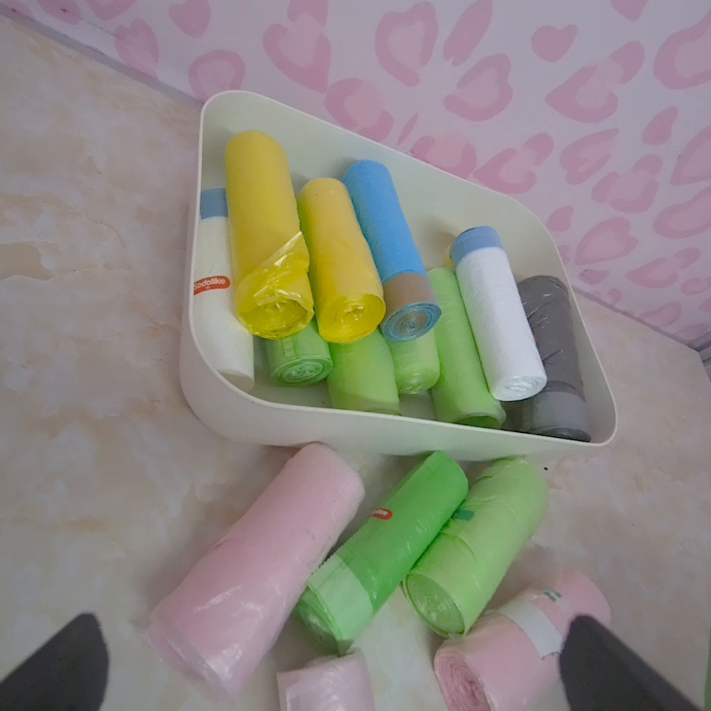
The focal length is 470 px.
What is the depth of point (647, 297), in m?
0.672
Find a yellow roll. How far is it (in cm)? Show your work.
Position in the image: (270, 257)
Edge pixels: (258, 131), (277, 338)
Size in pixels = sqrt((277 - 258)**2 + (338 - 131)**2) = 208 px
Physical size ~ 13.9 cm
Distance from the camera = focal length * physical size / size in pixels = 470 * 13.9 / 208 = 31.4 cm
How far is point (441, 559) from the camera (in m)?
0.302
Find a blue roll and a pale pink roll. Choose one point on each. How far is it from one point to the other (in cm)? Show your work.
Blue roll: pixel (410, 298), depth ~ 33.0 cm
Pale pink roll: pixel (214, 627), depth ~ 22.4 cm
Offset in the image plane ~ 19.7 cm
Depth offset = 33.0 - 22.4 = 10.6 cm
Total distance = sqrt(offset in the image plane**2 + depth offset**2) = sqrt(19.7**2 + 10.6**2) = 22.4 cm
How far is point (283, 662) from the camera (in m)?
0.271
